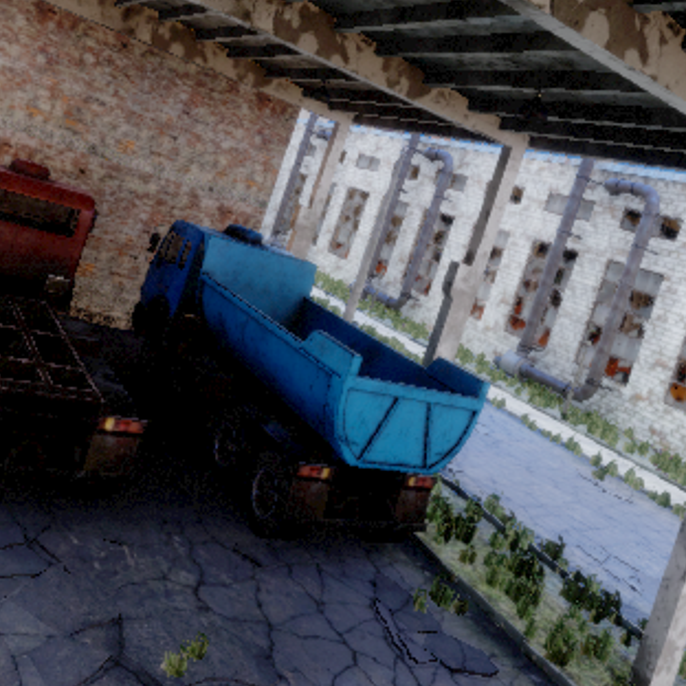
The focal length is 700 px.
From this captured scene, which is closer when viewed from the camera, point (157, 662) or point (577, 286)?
point (157, 662)

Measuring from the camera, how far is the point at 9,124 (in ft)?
53.1

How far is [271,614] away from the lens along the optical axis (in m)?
9.80

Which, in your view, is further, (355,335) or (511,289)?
(511,289)

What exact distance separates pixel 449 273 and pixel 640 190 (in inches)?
789

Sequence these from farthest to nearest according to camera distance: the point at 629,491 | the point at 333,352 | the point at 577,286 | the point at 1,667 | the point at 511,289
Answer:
the point at 511,289, the point at 577,286, the point at 629,491, the point at 333,352, the point at 1,667

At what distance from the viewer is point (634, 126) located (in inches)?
432

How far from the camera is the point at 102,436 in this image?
9913 mm

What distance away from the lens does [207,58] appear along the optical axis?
17.5 metres

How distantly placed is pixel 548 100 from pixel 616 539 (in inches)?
417

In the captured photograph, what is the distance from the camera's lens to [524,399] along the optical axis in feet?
100

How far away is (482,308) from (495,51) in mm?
34149

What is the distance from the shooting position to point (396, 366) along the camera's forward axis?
1341 cm

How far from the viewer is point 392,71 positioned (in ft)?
41.4

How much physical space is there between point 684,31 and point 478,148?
34.5 meters

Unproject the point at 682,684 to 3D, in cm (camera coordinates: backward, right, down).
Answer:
(-1230, 506, 492)

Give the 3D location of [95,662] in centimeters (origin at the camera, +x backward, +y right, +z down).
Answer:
(-770, -251, 309)

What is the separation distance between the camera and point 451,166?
136ft

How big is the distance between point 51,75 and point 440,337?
11.4 meters

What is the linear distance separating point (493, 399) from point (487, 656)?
17.5 meters

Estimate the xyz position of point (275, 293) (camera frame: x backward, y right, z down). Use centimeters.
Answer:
(-1577, -152, -121)

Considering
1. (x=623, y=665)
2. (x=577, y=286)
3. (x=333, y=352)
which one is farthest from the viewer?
(x=577, y=286)
